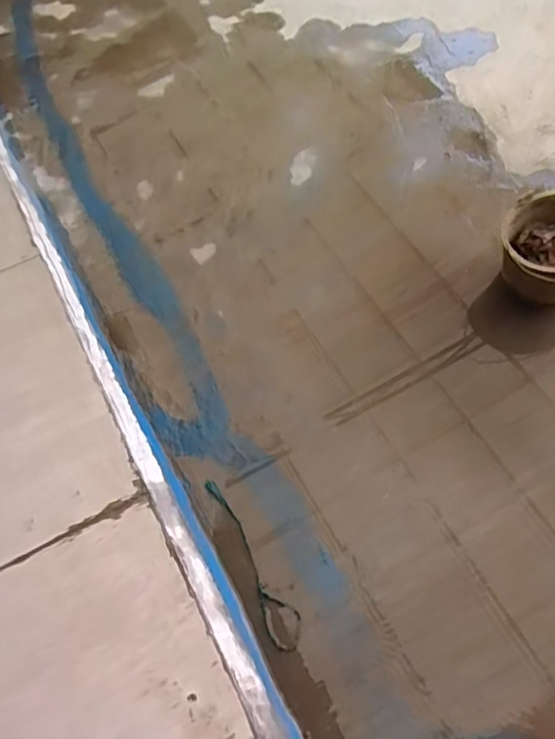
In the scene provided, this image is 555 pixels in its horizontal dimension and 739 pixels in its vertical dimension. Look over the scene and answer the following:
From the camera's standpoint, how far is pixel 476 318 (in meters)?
1.646

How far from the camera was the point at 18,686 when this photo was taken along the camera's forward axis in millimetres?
1142

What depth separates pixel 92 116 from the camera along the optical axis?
2091 millimetres

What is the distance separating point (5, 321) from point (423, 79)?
1.611 meters

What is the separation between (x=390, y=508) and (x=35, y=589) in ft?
2.588

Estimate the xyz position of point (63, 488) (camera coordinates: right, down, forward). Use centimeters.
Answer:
(-48.3, 26.9, 131.3)

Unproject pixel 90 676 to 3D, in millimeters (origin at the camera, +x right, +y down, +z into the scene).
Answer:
(-367, 603, 1139)

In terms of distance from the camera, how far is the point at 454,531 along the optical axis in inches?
51.28

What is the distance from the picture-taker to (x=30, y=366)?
1.466 metres

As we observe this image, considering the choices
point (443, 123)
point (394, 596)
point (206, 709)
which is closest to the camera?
point (206, 709)

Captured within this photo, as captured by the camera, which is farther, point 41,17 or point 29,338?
point 41,17

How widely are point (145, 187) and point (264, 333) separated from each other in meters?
0.677

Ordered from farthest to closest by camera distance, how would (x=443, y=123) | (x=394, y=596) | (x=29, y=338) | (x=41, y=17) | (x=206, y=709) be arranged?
(x=41, y=17), (x=443, y=123), (x=29, y=338), (x=394, y=596), (x=206, y=709)

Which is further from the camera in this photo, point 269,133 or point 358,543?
point 269,133

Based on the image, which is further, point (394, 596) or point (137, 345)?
point (137, 345)

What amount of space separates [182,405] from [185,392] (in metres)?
0.035

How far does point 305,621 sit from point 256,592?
121mm

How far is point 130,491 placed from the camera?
4.256 feet

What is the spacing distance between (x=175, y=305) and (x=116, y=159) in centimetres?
67.1

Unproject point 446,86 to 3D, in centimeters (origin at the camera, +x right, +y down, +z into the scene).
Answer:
(59.6, -100.1, 205.0)

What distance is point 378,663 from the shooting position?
3.755 ft

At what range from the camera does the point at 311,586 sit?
124.0 centimetres

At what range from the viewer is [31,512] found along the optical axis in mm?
1289
